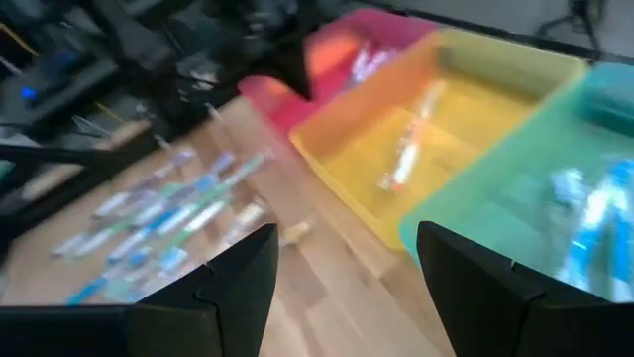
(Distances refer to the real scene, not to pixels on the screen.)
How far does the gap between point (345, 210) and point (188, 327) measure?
0.314 m

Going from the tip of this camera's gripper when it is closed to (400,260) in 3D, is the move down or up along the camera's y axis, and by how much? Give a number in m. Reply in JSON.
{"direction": "down", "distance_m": 0.058}

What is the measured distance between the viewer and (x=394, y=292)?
0.281m

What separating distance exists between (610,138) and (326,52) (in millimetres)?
413

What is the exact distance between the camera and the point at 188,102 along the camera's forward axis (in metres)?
0.596

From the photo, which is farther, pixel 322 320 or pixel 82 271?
pixel 82 271

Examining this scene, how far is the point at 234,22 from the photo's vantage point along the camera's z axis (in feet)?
0.978

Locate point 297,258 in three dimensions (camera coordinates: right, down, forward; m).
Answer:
(-0.027, 0.084, 0.337)

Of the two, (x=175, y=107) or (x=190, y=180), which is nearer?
(x=190, y=180)

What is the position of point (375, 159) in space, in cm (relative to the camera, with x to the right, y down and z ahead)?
(6.4, -2.3, 39.3)

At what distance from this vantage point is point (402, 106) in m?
0.436

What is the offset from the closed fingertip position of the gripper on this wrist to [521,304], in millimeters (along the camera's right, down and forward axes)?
(26, 5, -50)

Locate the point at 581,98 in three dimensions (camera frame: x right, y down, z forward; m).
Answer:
(0.243, -0.075, 0.300)

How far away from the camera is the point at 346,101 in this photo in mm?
393

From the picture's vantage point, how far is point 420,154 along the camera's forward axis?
1.221 ft

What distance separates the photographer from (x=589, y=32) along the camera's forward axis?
1.423 m

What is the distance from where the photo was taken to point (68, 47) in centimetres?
99.6

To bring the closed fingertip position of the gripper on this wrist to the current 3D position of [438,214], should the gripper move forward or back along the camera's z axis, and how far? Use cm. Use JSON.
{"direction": "forward", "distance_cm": 16.1}

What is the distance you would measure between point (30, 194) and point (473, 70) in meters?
0.793

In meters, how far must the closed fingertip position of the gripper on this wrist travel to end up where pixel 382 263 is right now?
0.208

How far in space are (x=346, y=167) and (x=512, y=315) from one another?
1.121 feet

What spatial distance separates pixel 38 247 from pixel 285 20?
535 mm

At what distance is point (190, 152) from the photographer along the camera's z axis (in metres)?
0.546

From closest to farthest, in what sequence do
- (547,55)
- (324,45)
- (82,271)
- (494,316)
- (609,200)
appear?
(494,316), (609,200), (547,55), (82,271), (324,45)

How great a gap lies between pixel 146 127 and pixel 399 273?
56.7 centimetres

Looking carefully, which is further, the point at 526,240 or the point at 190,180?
the point at 190,180

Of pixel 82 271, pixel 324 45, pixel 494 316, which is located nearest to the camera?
pixel 494 316
